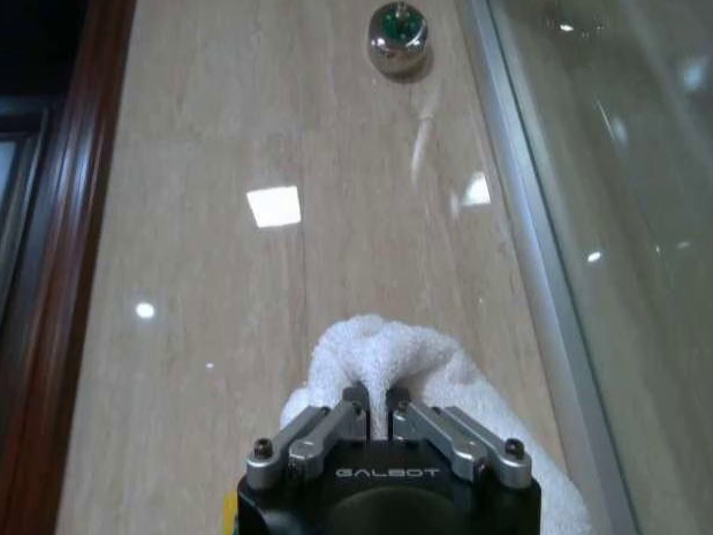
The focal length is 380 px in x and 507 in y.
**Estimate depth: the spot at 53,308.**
The spot at 53,308 sits about 32.0 centimetres away.

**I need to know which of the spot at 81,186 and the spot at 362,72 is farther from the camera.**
The farther one is the spot at 362,72.

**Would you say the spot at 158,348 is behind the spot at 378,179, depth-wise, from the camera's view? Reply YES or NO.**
NO

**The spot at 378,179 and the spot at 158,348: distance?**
My estimate is 24.2 centimetres.

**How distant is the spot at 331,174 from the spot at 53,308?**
roughly 26.7 centimetres

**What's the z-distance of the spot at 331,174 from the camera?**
I'd say 39.0 centimetres.

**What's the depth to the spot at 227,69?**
I'd say 43.3 centimetres.

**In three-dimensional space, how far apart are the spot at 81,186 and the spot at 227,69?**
I'd say 17.9 centimetres.

